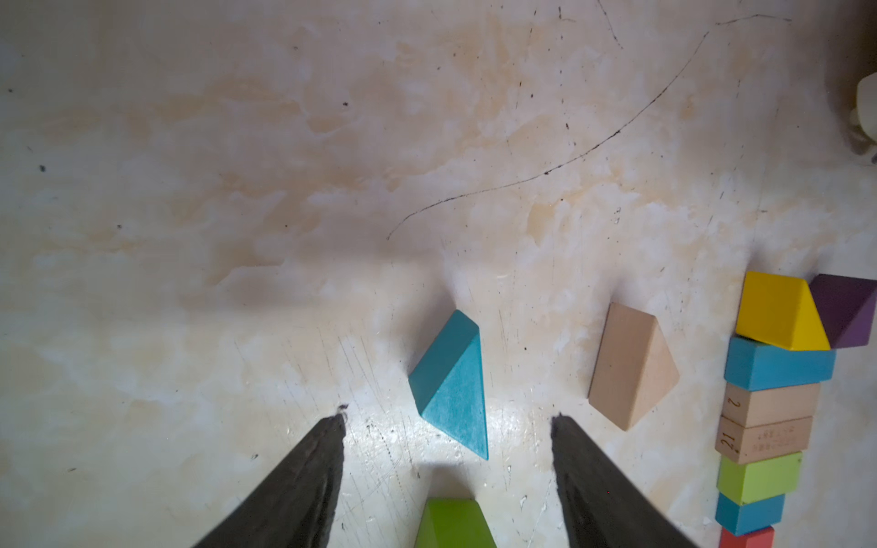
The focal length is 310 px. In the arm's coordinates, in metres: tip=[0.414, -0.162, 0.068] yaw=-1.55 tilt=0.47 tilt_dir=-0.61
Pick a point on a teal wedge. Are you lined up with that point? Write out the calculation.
Teal wedge: pixel (450, 384)
Going straight down, the gripper lands at: (415, 377)
Error right in the image: about 0.011 m
Error up in the image: about 0.002 m
Image right, in the arm's axes = (cos(yaw), sin(yaw)) = (cos(-1.55), sin(-1.55)) = (0.021, -1.000)
Image up, in the arm's axes = (-sin(yaw), cos(yaw)) = (1.000, 0.021)
Move = error right * image right + error up * image up = 0.011 * (0.021, -1.000) + 0.002 * (1.000, 0.021) = (0.002, -0.011) m
Goal = tip + move = (0.414, -0.162) + (0.002, -0.011) = (0.416, -0.173) m
Distance to move = sqrt(0.002^2 + (-0.011)^2) = 0.011 m
Lined up (within 0.02 m)? 0.011 < 0.02, so yes
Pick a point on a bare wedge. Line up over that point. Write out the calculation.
Bare wedge: pixel (631, 365)
Going straight down, the gripper lands at: (415, 377)
Error right in the image: about 0.113 m
Error up in the image: about -0.006 m (measured parallel to the ground, though from here the point appears above the landing spot)
Image right, in the arm's axes = (cos(yaw), sin(yaw)) = (cos(-1.55), sin(-1.55)) = (0.021, -1.000)
Image up, in the arm's axes = (-sin(yaw), cos(yaw)) = (1.000, 0.021)
Move = error right * image right + error up * image up = 0.113 * (0.021, -1.000) + (-0.006) * (1.000, 0.021) = (-0.004, -0.113) m
Goal = tip + move = (0.414, -0.162) + (-0.004, -0.113) = (0.410, -0.275) m
Distance to move = sqrt((-0.004)^2 + (-0.113)^2) = 0.113 m
Lined up already (within 0.02 m)? 0.113 >= 0.02, so no
